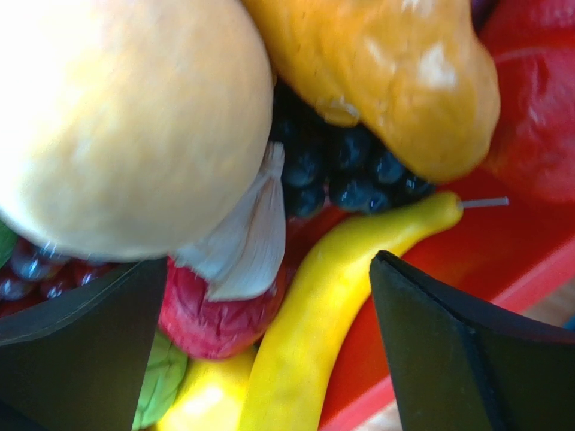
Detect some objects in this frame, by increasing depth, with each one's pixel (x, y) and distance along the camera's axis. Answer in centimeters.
- orange-yellow plastic vegetable: [418, 74], 7.1 cm
- dark red grape bunch: [350, 168], 14.1 cm
- red round fruit: [201, 328], 16.4 cm
- red round fruit: [64, 281], 17.1 cm
- yellow chili pepper: [294, 363], 17.2 cm
- green plastic pepper: [166, 369], 18.4 cm
- yellow plastic fruit: [211, 396], 19.6 cm

